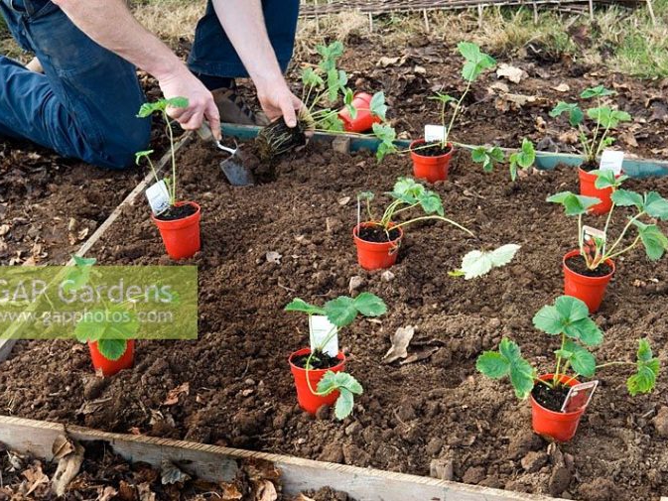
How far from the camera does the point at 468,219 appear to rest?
124 inches

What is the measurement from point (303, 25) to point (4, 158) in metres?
2.25

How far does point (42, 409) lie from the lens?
2.33 metres

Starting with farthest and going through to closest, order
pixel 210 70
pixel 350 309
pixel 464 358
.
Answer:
pixel 210 70 → pixel 464 358 → pixel 350 309

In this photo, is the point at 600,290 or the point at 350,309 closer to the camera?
the point at 350,309

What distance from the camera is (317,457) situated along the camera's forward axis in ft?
6.98

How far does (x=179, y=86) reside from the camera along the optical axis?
3.04 metres

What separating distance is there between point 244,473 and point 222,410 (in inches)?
9.7

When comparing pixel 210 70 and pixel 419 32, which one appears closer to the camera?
pixel 210 70

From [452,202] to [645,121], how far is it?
1.61 m

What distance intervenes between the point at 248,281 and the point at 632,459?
1.37 meters

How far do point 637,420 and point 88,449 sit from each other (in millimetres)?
1457

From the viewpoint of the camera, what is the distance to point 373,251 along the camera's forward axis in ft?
9.18

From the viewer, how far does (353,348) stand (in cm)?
251

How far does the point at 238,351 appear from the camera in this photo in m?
2.52

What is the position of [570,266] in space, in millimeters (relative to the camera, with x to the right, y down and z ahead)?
(758, 51, 2650)

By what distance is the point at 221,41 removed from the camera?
3.90 m

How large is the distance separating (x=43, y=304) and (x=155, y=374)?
0.61 meters

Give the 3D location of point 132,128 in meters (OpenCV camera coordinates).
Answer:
(-0.88, -0.54, 3.66)

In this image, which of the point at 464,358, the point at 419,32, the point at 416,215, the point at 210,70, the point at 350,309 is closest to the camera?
the point at 350,309

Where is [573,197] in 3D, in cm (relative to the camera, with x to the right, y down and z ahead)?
(69, -15, 239)

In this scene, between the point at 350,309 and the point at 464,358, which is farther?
the point at 464,358

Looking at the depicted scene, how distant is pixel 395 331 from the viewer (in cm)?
258
